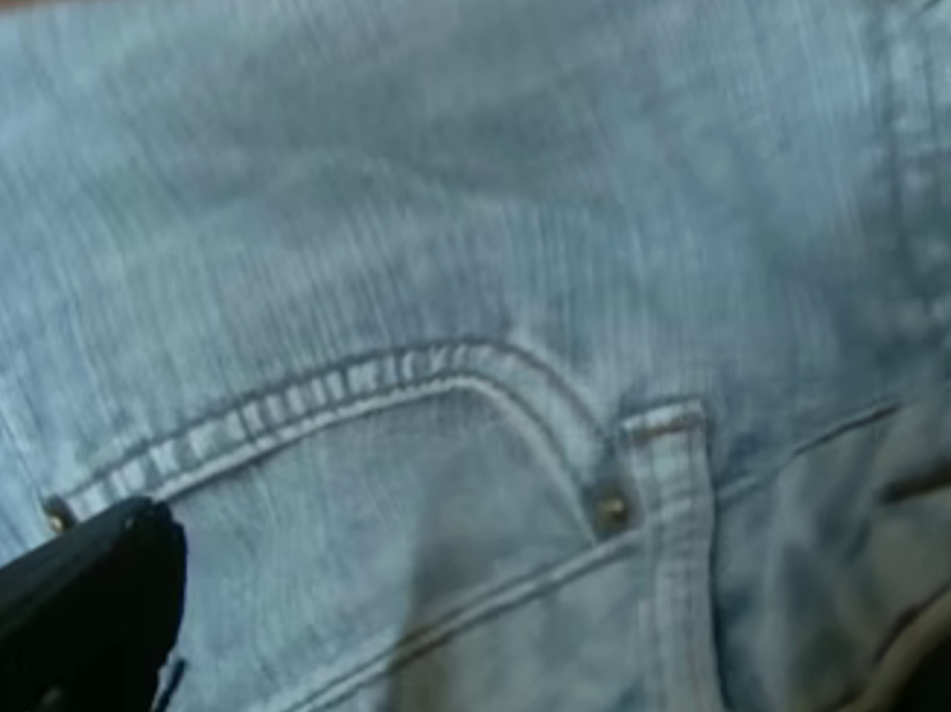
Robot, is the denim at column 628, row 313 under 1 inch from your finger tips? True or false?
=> false
